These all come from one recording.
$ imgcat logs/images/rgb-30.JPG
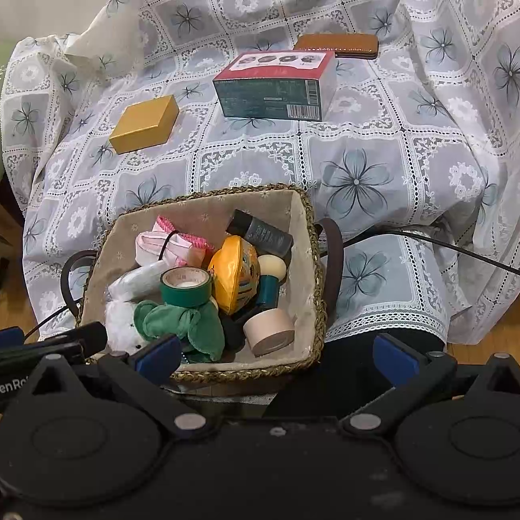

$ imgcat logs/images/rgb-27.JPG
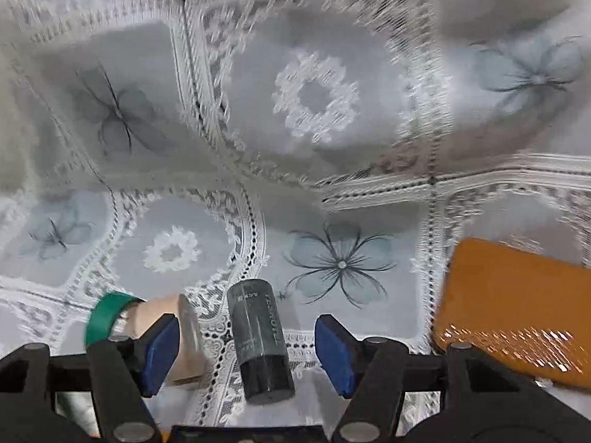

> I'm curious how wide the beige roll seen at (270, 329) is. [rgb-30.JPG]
My estimate is 47 mm.
